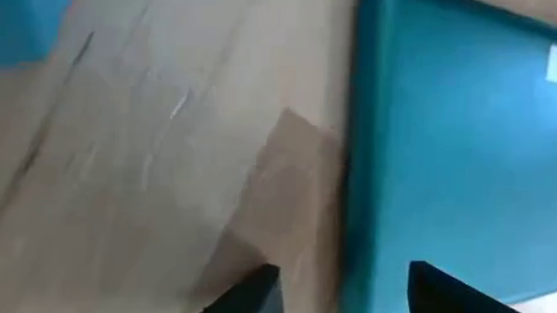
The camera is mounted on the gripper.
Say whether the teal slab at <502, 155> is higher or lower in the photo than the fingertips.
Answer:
The teal slab at <502, 155> is higher in the photo.
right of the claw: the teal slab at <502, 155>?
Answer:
yes
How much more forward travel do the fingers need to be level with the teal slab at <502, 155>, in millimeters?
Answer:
Looks like 41 millimeters.
